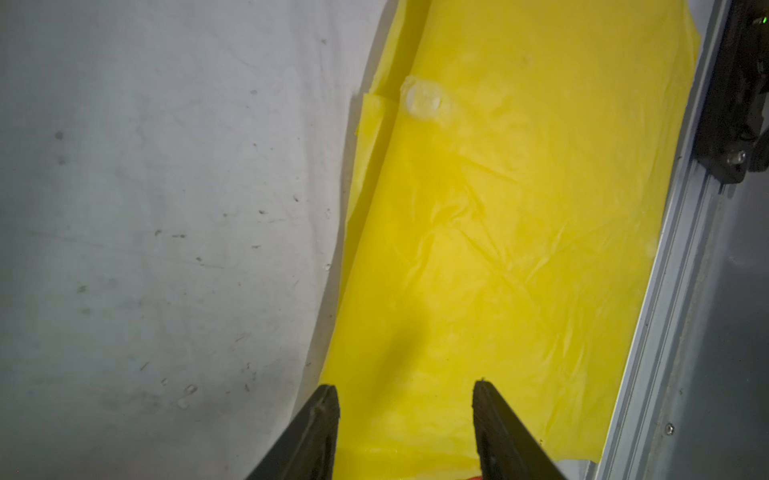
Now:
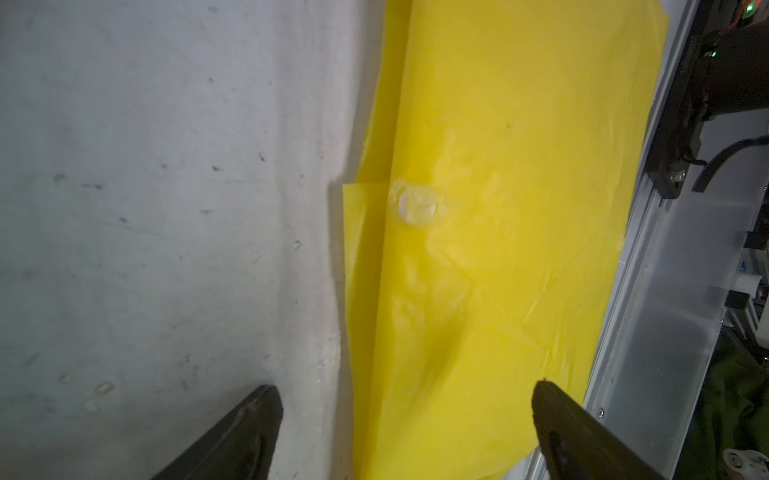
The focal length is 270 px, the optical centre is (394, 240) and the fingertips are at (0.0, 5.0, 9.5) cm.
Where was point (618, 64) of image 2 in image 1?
[650, 54]
